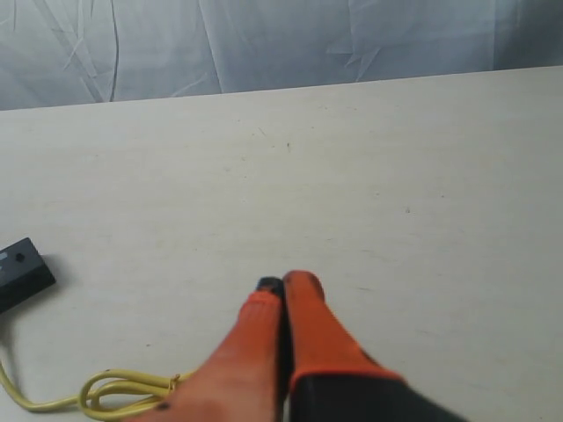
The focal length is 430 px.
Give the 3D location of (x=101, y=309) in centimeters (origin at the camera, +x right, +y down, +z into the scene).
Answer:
(-14.4, 9.4, 35.1)

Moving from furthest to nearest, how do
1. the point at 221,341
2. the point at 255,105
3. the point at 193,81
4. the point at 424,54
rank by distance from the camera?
1. the point at 193,81
2. the point at 424,54
3. the point at 255,105
4. the point at 221,341

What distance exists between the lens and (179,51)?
0.789 meters

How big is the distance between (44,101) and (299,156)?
64.2 centimetres

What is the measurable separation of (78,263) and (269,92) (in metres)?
0.395

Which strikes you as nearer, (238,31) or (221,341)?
(221,341)

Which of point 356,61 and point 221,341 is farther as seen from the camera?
point 356,61

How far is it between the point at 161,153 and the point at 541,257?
430 millimetres

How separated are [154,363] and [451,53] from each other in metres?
0.658

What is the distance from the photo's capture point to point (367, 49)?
0.737 metres

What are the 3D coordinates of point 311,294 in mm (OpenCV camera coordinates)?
(7, 24, 102)

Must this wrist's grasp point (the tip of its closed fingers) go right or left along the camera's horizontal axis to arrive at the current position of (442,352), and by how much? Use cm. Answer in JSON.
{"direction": "right", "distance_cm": 10.6}

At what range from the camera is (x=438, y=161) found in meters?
0.468

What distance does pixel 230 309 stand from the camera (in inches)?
13.32

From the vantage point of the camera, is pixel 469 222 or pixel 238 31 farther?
pixel 238 31

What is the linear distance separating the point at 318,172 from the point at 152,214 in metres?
0.182

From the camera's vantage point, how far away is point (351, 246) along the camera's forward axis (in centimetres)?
37.8

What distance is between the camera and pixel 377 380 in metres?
0.068

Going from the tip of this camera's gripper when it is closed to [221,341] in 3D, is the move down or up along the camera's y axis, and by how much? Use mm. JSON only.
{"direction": "down", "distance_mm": 73}

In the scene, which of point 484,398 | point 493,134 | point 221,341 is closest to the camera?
point 484,398

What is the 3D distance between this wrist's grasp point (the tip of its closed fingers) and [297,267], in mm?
248

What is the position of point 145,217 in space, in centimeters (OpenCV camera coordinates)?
(-13.9, 2.5, 45.0)

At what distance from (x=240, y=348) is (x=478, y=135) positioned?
489 mm

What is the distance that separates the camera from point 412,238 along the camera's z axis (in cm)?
37.7

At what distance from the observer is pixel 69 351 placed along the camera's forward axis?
0.321 meters

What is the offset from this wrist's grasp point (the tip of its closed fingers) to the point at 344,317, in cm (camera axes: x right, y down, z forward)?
(4.5, 5.7, 19.9)

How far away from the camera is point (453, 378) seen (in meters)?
0.273
